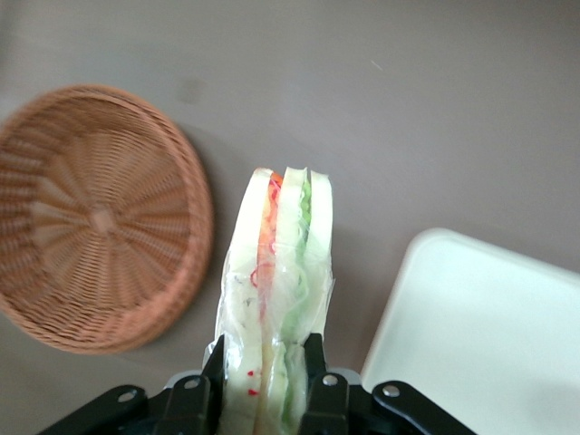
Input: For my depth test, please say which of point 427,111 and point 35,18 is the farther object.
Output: point 35,18
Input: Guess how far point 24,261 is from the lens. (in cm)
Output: 43.0 cm
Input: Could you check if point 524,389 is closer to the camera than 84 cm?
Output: yes
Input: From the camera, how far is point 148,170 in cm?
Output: 41.4 cm
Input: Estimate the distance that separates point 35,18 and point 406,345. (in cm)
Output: 60.2 cm
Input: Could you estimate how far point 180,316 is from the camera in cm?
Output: 42.0 cm
